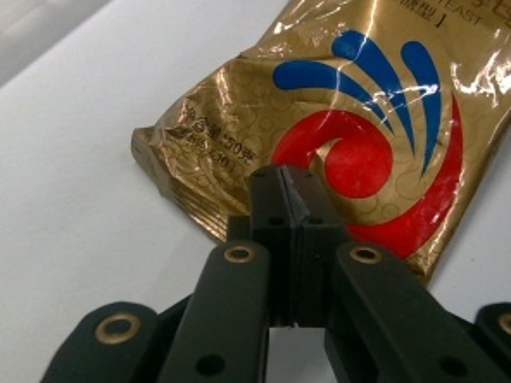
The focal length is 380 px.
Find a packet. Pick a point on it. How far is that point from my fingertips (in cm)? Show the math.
Where the fingertips would meet: at (287, 232), depth ~ 11.4 cm
Packet: at (373, 94), depth ~ 9.4 cm
Forward = object depth - fingertip depth = 9.4 - 11.4 = -2.0 cm
Right of the fingertips ~ 2.0 cm
Down from the fingertips ~ -3.6 cm
Total distance = sqrt(forward**2 + right**2 + down**2) = sqrt((-2.0)**2 + 2.0**2 + (-3.6)**2) = 4.6 cm
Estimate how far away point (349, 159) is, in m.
0.095
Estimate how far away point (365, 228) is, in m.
0.093
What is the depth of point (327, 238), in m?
0.073
